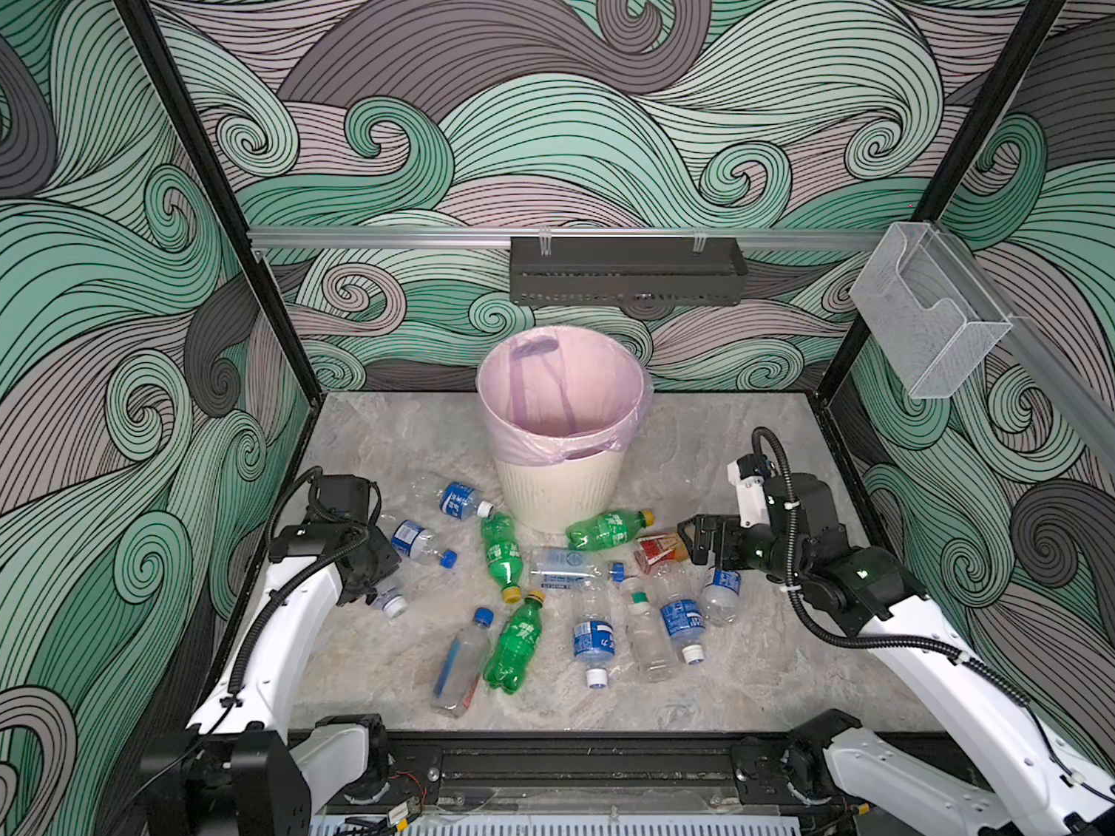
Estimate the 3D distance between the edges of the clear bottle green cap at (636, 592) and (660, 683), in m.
0.139
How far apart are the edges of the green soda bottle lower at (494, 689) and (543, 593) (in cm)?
16.4
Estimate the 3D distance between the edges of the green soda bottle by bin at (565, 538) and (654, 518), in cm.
16.8
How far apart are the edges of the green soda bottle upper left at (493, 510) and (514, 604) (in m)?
0.173
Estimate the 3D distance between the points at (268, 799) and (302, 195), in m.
0.896
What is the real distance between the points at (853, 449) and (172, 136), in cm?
137.8
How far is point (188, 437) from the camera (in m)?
0.849
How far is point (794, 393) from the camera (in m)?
1.249
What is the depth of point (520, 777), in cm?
76.2
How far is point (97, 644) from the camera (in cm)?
67.8
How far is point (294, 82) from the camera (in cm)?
79.6
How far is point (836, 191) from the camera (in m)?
0.923
